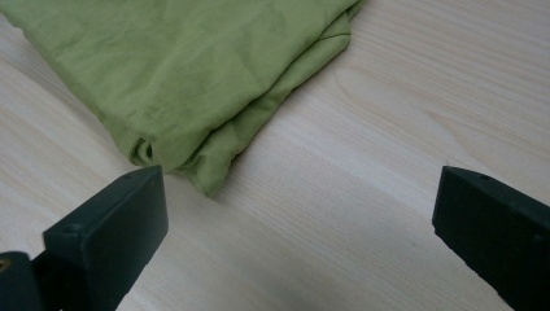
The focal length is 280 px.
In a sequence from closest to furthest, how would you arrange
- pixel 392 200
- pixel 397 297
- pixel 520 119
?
pixel 397 297, pixel 392 200, pixel 520 119

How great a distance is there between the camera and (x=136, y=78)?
0.165 meters

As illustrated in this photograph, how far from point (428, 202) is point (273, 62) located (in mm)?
122

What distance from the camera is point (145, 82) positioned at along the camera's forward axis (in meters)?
0.163

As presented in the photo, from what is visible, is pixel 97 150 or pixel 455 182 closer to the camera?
pixel 455 182

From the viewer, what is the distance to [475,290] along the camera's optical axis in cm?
13.6

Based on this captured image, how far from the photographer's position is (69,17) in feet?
0.589

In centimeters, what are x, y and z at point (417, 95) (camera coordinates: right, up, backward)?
(9.8, 4.1, -19.2)

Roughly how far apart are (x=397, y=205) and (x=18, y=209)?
8.14 inches

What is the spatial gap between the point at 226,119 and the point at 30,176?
119mm

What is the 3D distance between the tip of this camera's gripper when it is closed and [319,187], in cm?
5.2

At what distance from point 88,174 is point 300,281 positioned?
132 millimetres

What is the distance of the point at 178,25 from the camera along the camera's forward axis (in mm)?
202

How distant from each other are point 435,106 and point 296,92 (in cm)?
9.3

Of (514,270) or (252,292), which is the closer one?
(514,270)

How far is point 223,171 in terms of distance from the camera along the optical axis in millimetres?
143

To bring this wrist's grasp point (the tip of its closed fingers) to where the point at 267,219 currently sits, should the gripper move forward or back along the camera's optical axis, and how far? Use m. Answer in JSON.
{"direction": "forward", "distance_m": 0.038}

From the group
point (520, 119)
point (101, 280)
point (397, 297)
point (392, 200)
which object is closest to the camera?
point (101, 280)

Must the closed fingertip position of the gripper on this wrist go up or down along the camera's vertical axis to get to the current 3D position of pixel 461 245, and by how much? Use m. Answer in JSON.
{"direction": "down", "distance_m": 0.019}

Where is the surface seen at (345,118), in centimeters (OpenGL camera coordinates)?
(4.6, 2.4, -18.2)

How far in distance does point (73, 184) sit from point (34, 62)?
0.112 metres

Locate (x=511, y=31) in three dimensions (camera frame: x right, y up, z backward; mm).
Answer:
(189, 99, -224)

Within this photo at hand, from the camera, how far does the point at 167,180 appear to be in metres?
0.160

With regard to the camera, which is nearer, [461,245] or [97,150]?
[461,245]

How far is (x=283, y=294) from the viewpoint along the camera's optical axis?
0.440 ft

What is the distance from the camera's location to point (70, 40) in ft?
0.566

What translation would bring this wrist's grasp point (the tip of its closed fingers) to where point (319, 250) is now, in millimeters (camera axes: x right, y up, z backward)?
(14, -42, -31)
